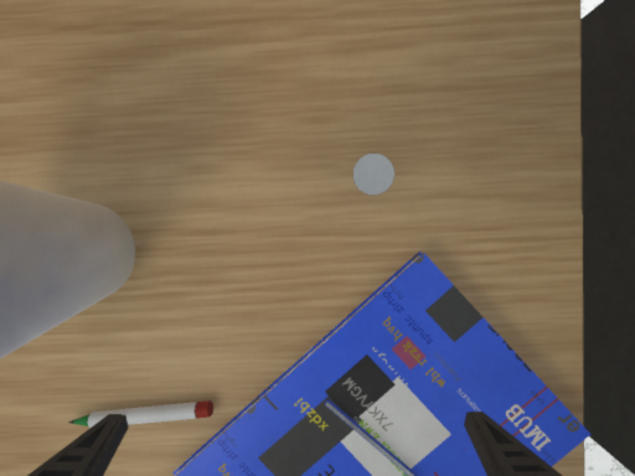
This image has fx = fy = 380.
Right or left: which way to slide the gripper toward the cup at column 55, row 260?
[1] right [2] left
2
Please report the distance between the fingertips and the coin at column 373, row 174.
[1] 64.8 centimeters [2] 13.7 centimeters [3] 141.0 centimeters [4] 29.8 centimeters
2
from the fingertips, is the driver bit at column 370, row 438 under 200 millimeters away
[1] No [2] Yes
2
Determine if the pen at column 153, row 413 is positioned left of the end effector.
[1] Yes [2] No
1
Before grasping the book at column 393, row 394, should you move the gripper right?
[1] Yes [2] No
1
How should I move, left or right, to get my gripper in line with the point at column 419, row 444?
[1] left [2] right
2
